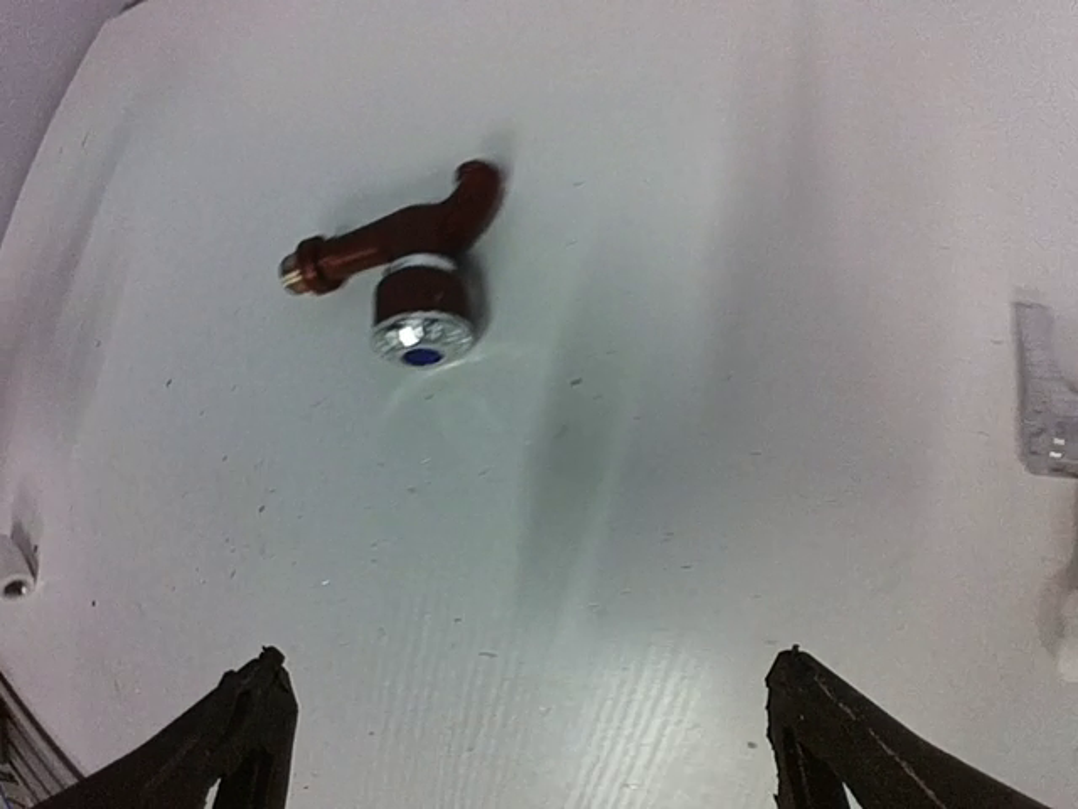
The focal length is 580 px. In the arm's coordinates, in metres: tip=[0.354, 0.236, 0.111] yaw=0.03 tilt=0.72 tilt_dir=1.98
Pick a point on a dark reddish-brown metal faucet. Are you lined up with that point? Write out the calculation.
Dark reddish-brown metal faucet: pixel (425, 324)
Going straight down, the gripper lands at: (631, 604)
Gap right in the picture ≈ -0.065 m
Gap up in the picture ≈ 0.100 m
Picture right, in the arm's axes = (cos(yaw), sin(yaw)) = (cos(0.03), sin(0.03)) = (1.000, 0.030)
Picture up, in the arm's axes = (-sin(yaw), cos(yaw)) = (-0.030, 1.000)
Move = gap right × picture right + gap up × picture up = -0.065 × (1.000, 0.030) + 0.100 × (-0.030, 1.000) = (-0.068, 0.098) m
Target = tip + move = (0.354, 0.236) + (-0.068, 0.098) = (0.286, 0.334) m
Length of the move = √((-0.068)² + 0.098²) = 0.119 m
Lined up (within 0.02 m)? 0.119 ≥ 0.02, so no
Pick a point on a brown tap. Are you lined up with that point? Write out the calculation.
Brown tap: pixel (440, 228)
Going straight down, the gripper lands at: (631, 604)
Gap right in the picture ≈ -0.067 m
Gap up in the picture ≈ 0.146 m
Picture right, in the arm's axes = (cos(yaw), sin(yaw)) = (cos(0.03), sin(0.03)) = (1.000, 0.030)
Picture up, in the arm's axes = (-sin(yaw), cos(yaw)) = (-0.030, 1.000)
Move = gap right × picture right + gap up × picture up = -0.067 × (1.000, 0.030) + 0.146 × (-0.030, 1.000) = (-0.071, 0.144) m
Target = tip + move = (0.354, 0.236) + (-0.071, 0.144) = (0.283, 0.380) m
Length of the move = √((-0.071)² + 0.144²) = 0.161 m
Lined up (within 0.02 m)? 0.161 ≥ 0.02, so no
